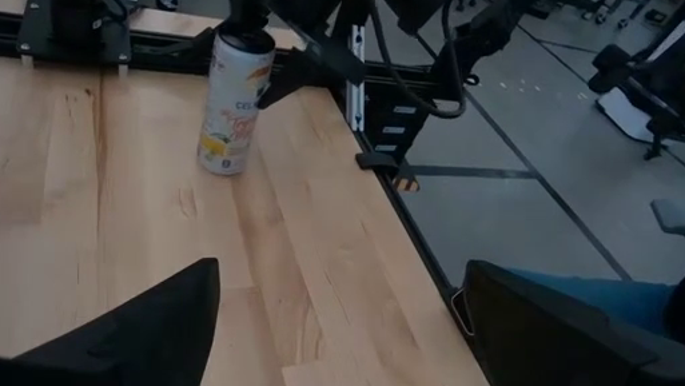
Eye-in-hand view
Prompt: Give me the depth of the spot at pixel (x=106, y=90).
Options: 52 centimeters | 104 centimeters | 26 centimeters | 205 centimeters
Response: 52 centimeters

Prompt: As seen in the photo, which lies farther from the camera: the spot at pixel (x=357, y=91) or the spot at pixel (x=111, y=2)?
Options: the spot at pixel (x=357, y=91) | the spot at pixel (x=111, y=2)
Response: the spot at pixel (x=357, y=91)

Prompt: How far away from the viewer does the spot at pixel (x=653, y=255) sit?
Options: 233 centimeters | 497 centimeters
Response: 233 centimeters

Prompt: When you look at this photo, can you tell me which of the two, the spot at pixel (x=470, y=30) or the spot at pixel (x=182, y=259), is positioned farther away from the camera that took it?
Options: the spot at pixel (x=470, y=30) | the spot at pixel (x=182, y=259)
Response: the spot at pixel (x=470, y=30)

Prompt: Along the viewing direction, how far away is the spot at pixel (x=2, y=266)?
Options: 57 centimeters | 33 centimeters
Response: 33 centimeters

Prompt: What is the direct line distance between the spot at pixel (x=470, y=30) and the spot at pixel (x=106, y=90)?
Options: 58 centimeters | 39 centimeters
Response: 58 centimeters

